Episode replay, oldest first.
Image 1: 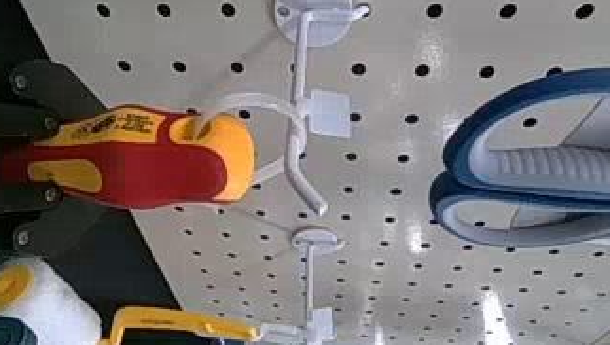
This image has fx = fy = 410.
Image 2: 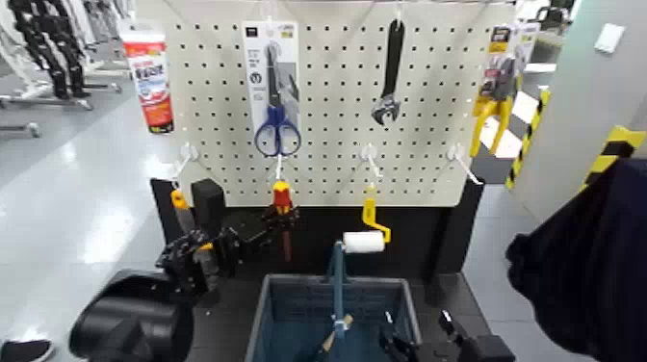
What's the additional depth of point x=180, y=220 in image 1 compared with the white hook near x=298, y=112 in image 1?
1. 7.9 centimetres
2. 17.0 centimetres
2. 17.0 centimetres
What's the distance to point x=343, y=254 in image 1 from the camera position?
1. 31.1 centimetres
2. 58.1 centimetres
1. 31.1 centimetres
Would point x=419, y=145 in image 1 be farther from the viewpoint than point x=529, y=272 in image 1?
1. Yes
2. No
2. No
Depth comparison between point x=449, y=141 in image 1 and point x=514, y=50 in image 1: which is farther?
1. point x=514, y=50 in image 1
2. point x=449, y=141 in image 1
1. point x=514, y=50 in image 1
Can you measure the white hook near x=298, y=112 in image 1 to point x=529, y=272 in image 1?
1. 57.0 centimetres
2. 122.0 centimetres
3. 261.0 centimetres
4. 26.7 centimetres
4. 26.7 centimetres
